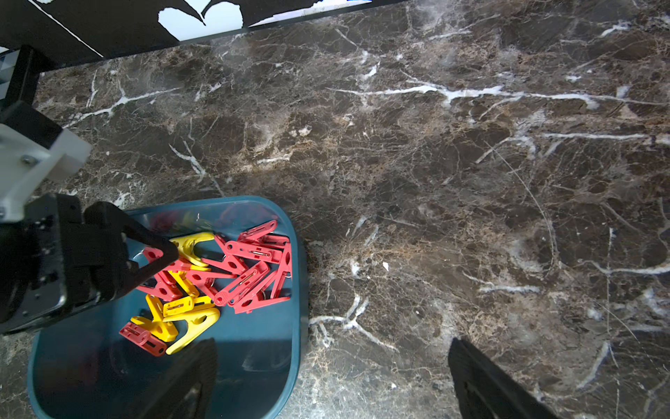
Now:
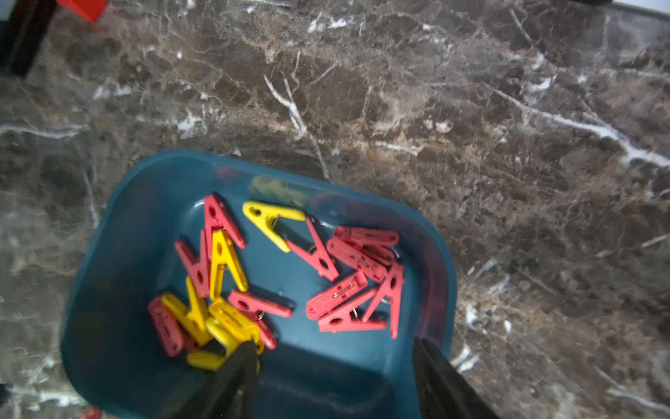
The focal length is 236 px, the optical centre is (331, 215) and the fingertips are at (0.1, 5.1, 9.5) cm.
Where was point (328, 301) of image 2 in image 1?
[234, 289]
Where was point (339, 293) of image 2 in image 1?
[243, 281]
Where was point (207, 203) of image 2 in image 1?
[146, 251]
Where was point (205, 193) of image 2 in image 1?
[141, 245]
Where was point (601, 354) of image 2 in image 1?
[465, 262]
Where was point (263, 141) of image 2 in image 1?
[175, 192]
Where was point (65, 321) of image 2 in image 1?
[31, 373]
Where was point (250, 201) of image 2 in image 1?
[172, 238]
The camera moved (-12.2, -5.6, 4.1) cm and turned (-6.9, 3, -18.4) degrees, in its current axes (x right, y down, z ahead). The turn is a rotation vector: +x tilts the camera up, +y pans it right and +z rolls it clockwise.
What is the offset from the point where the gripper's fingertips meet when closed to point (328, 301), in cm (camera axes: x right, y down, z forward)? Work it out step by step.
In image 1: (234, 289)
Lens distortion: small
Without the rotation = (234, 289) rotated by (6.9, -3, 18.4) degrees = (208, 225)
Disparity in x = 208 - 328 = -120 px
Pixels from centre = 208 - 331 = -123 px
Depth = (focal length · move right - pixels from centre · move ahead) / disparity = (236 · (-12.2) - (-123) · 4.1) / (-120) = (-2879.2 - (-504.3)) / (-120) = -2374.9 / (-120) = 19.8 cm
Right of the camera ≈ -0.3 cm
Down from the camera ≈ 6.8 cm
From the fingertips = (right, down, depth) - fingertips = (-0.3, 6.8, 19.8) - (0.1, 5.1, 9.5) = (-0.4, 1.7, 10.3) cm
Between the fingers? no
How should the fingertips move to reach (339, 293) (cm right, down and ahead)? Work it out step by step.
In image 1: (243, 281)
Lens distortion: small
Without the rotation = (243, 281) rotated by (6.9, -3, 18.4) degrees = (219, 220)
Disparity in x = 219 - 339 = -120 px
Pixels from centre = 219 - 331 = -112 px
Depth = (focal length · move right - pixels from centre · move ahead) / disparity = (236 · (-12.2) - (-112) · 4.1) / (-120) = (-2879.2 - (-459.2)) / (-120) = -2420 / (-120) = 20.2 cm
Right of the camera ≈ 0.7 cm
Down from the camera ≈ 6.2 cm
From the fingertips = (right, down, depth) - fingertips = (0.7, 6.2, 20.2) - (0.1, 5.1, 9.5) = (0.6, 1.1, 10.7) cm
Between the fingers? no
